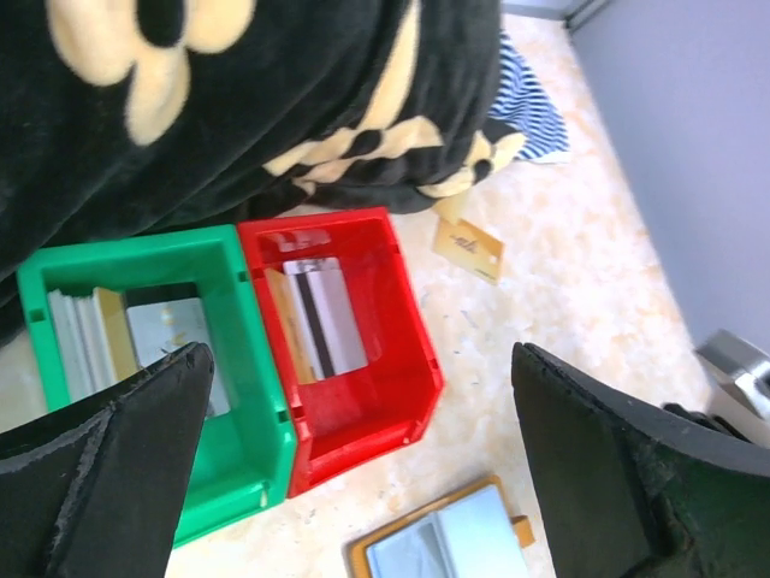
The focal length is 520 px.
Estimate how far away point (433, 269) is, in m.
0.505
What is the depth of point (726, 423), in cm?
33.0
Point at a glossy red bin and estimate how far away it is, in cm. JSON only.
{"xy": [363, 410], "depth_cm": 42.4}
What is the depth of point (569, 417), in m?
0.108
